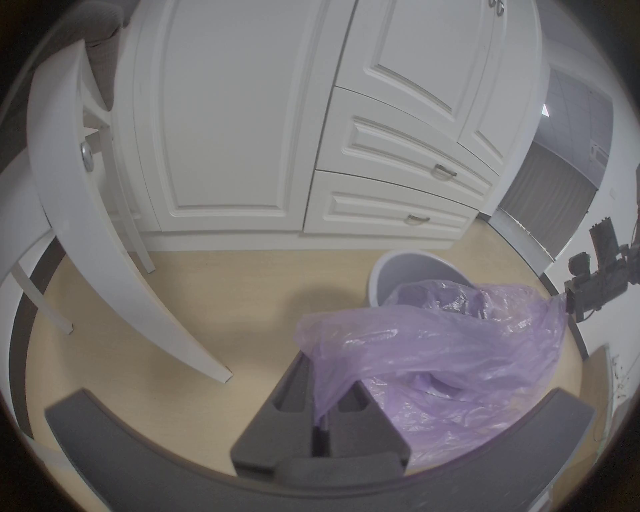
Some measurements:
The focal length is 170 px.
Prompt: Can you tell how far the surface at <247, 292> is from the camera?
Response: 40.9 cm

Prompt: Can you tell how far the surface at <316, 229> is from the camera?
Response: 49.7 cm

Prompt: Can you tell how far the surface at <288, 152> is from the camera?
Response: 33.0 cm

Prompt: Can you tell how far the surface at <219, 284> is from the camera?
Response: 40.3 cm

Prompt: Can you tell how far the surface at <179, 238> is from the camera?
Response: 41.0 cm

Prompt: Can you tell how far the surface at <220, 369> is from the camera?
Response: 21.4 cm

